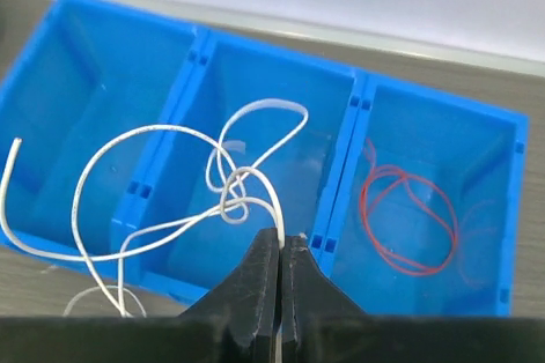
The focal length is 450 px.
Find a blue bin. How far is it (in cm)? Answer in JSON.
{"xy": [465, 145], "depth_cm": 45.4}
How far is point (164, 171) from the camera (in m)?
0.37
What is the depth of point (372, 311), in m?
0.44
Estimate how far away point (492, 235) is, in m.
0.39
